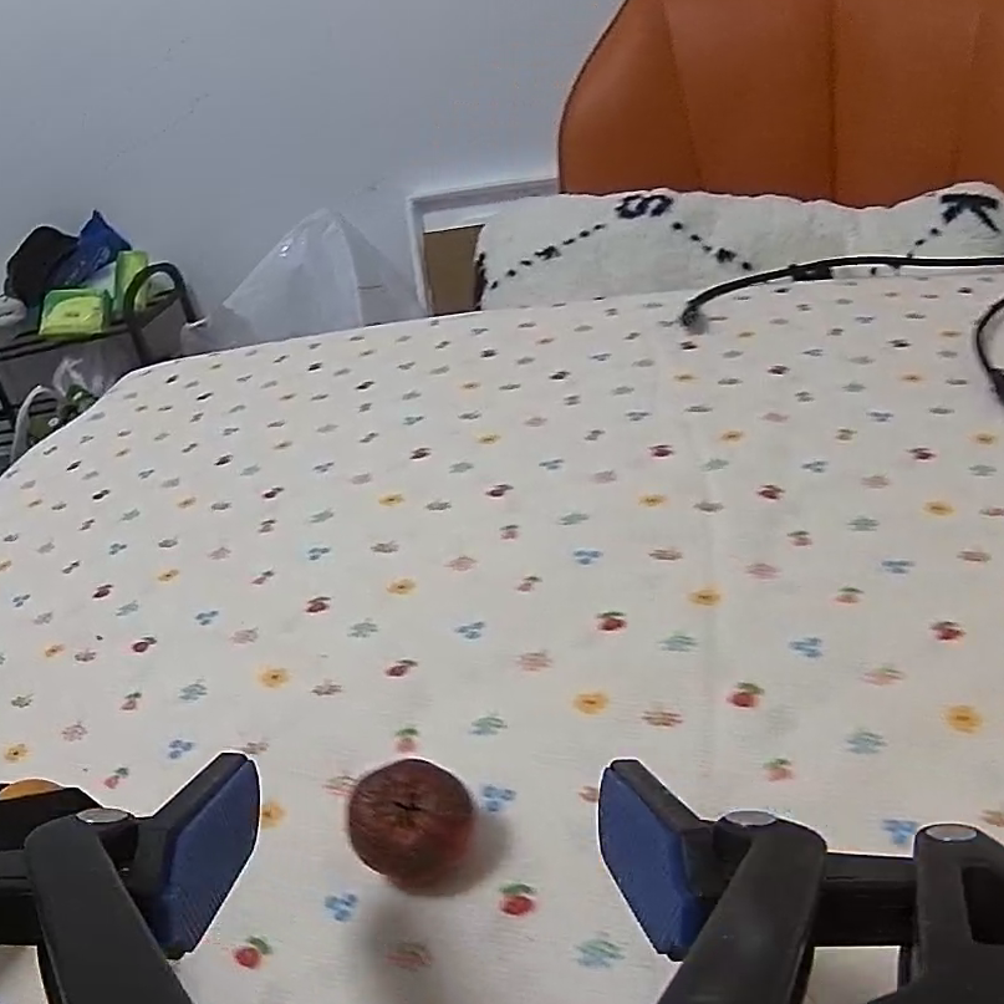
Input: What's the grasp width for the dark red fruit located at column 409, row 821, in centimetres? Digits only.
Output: 2.7
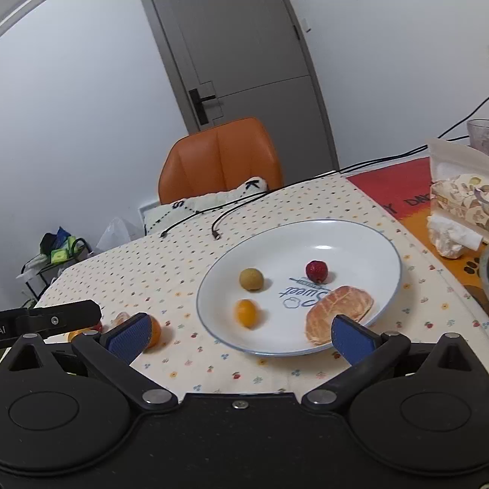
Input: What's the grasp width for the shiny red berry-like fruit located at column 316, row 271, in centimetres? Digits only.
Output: 2.5
